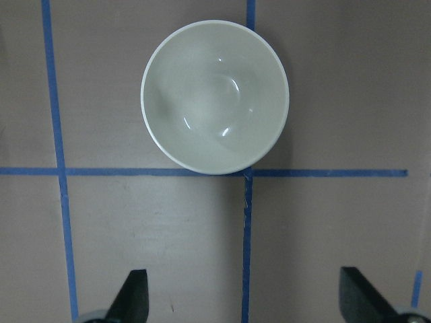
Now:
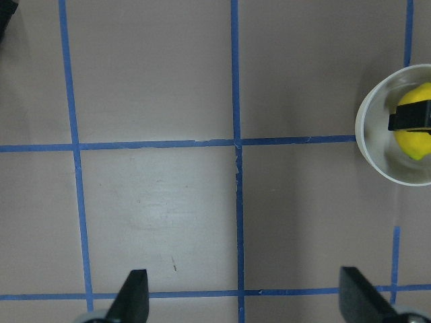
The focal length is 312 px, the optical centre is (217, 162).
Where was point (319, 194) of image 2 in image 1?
[337, 233]
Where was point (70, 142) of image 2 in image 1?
[55, 166]
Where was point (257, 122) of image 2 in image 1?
[271, 152]
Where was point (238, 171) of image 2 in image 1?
[246, 206]
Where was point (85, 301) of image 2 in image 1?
out of view
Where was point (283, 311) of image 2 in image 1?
out of view
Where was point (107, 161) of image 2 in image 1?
[97, 189]
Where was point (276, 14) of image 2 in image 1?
[300, 28]
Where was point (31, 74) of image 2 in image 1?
[9, 86]
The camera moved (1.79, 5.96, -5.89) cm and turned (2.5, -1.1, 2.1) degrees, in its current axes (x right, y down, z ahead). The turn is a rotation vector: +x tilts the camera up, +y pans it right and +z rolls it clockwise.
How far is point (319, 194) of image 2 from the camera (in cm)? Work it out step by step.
Same point in image 1: (337, 233)
Lens distortion: small
With the camera's turn undone = (337, 233) rotated by (-2.5, 1.1, -2.1) degrees = (348, 243)
Shift in y = 243 − 194 = 49 px
Pixels from centre = 243 − 162 = 81 px
Depth = (focal length × move down − pixels from centre × move ahead) ÷ shift = (312 × 5.96 − 81 × (-5.89)) ÷ 49 = (1859.52 − (-477.09)) ÷ 49 = 2336.61 ÷ 49 = 47.7 cm
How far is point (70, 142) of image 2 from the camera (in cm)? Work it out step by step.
Same point in image 1: (55, 166)
Lens distortion: small
With the camera's turn undone = (55, 166) rotated by (-2.5, 1.1, -2.1) degrees = (63, 185)
Shift in y = 185 − 142 = 43 px
Pixels from centre = 185 − 162 = 23 px
Depth = (focal length × move down − pixels from centre × move ahead) ÷ shift = (312 × 5.96 − 23 × (-5.89)) ÷ 43 = (1859.52 − (-135.47)) ÷ 43 = 1994.99 ÷ 43 = 46.4 cm
